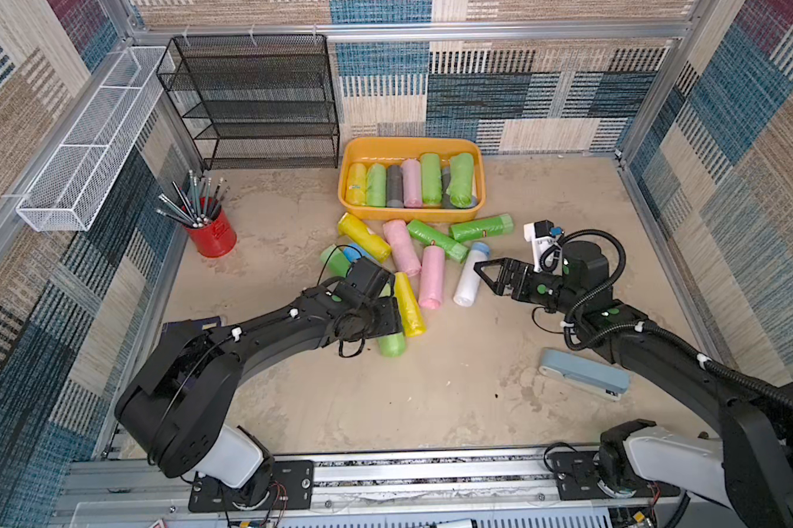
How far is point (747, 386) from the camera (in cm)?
46.9
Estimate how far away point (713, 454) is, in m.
0.515
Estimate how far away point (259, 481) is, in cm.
64.8
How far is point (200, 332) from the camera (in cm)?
48.5
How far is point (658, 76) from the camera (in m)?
1.056
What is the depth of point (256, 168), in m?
1.220
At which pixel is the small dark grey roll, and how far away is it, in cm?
(394, 174), 114.4 cm
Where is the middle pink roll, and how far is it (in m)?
(433, 257), 0.994 m
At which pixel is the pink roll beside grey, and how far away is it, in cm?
(411, 167), 114.4 cm
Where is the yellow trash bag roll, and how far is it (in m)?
(356, 180), 1.130 m
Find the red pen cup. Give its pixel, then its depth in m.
(216, 239), 1.081 m
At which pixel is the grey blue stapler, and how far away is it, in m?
(609, 382), 0.796 m
